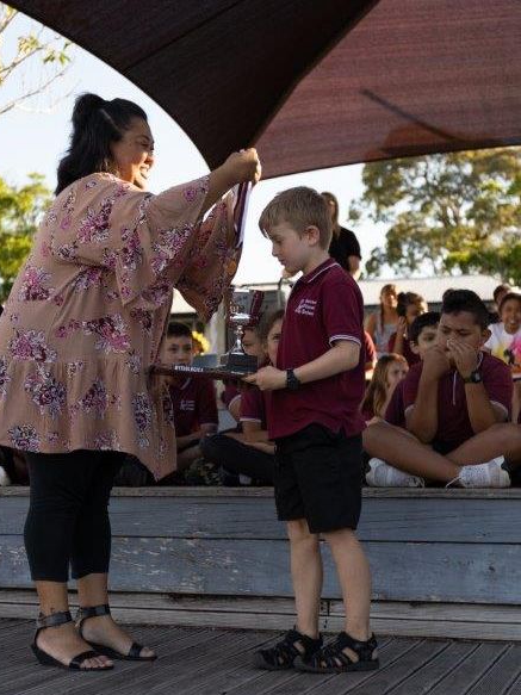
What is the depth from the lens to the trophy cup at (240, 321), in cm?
384.0
